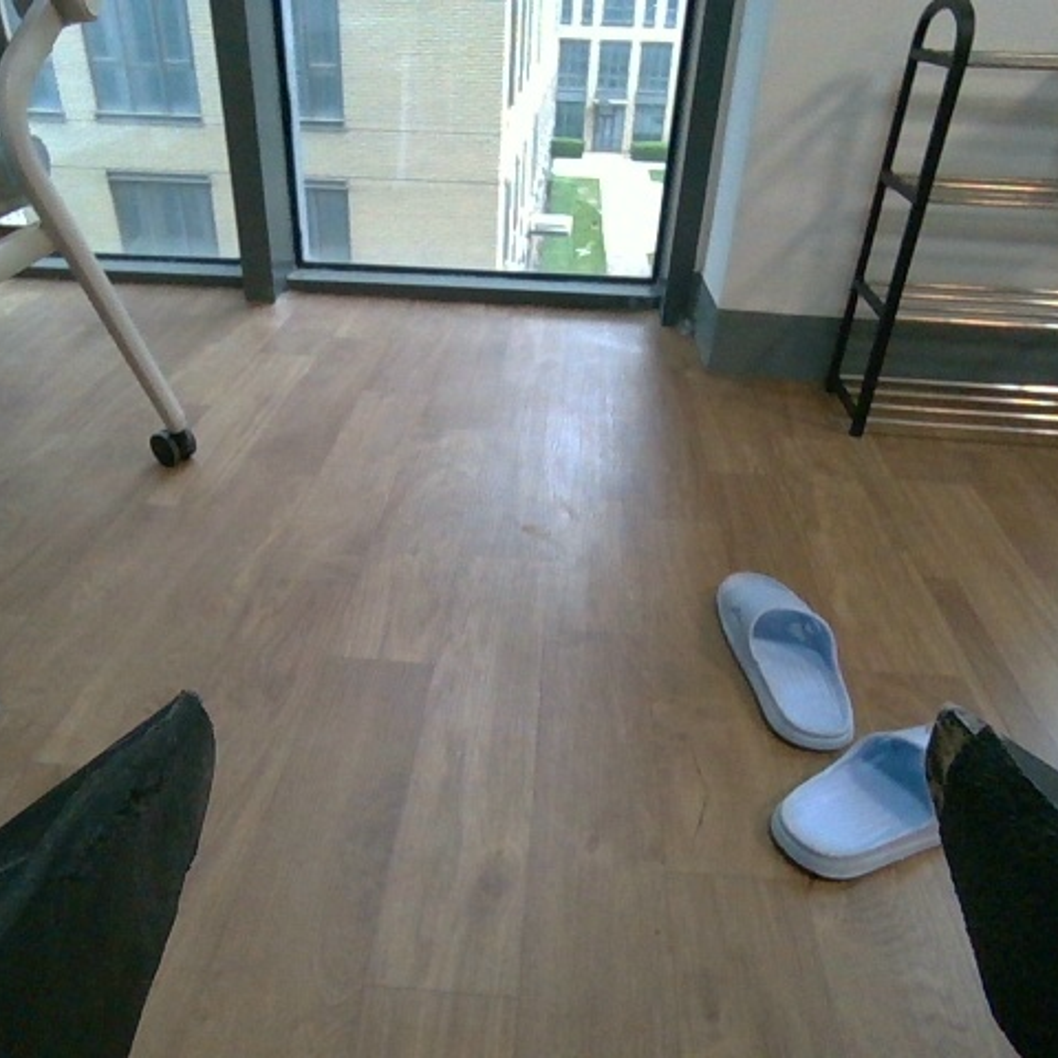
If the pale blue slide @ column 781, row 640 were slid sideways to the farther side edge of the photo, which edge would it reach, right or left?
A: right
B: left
B
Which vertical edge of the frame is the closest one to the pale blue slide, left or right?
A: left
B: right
B
